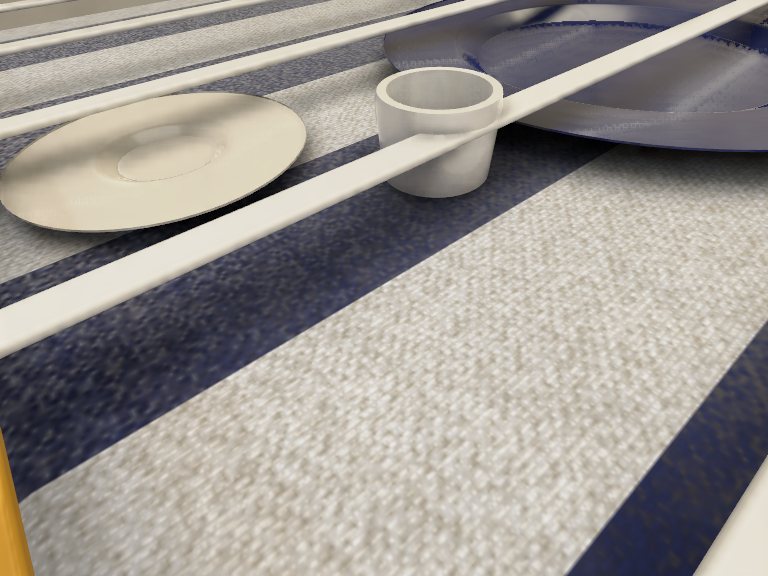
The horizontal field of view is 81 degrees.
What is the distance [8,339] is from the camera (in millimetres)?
161

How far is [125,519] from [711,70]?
23.01 inches

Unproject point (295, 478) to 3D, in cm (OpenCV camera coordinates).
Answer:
(-3.3, 7.2, 17.0)

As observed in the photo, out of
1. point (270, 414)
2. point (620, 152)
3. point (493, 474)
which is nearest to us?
point (493, 474)

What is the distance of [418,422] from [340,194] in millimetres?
115

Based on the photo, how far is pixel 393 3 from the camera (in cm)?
71.1

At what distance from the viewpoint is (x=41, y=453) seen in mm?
181

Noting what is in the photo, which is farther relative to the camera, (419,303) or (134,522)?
(419,303)

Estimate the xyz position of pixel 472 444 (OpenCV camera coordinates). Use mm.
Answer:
(35, 61, 178)

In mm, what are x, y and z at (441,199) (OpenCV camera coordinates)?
(39, -59, 304)

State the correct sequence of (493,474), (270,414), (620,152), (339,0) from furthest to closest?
(339,0)
(620,152)
(270,414)
(493,474)

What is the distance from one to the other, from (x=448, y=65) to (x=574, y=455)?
37.9 cm

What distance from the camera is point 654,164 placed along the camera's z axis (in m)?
0.329

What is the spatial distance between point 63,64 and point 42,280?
1.409 feet

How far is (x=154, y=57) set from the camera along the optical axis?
21.61 inches

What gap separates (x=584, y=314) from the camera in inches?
8.88

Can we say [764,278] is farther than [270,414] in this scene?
Yes

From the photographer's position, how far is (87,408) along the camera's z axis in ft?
0.640

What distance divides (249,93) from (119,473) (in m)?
0.388

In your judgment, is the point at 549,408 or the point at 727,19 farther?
the point at 727,19

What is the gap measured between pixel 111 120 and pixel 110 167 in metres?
0.077

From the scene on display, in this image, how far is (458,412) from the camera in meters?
0.188

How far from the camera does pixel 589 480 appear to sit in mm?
166
